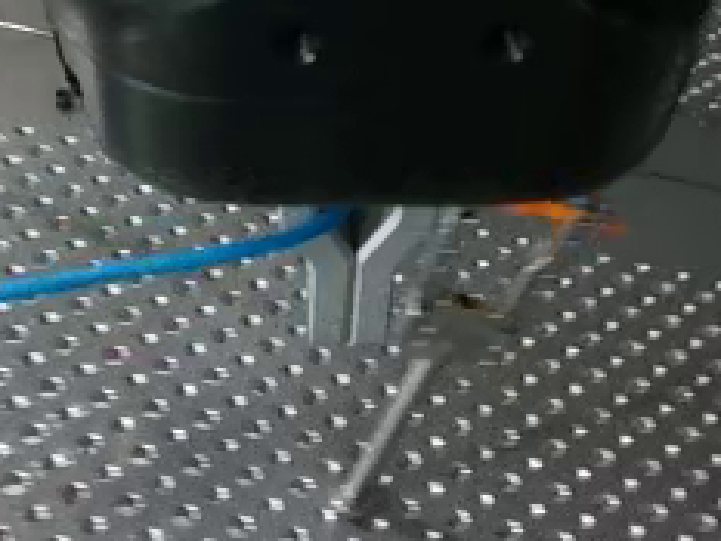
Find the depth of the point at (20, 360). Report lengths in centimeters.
35.0 centimeters or so.

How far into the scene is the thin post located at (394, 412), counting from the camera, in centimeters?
30.2 centimeters from the camera.

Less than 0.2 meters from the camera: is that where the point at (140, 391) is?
No.

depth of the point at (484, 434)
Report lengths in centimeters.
That's 38.3 centimeters.

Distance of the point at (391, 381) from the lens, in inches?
The depth is 15.3 inches.

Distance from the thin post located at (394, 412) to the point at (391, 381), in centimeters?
The distance is about 8.6 centimeters.

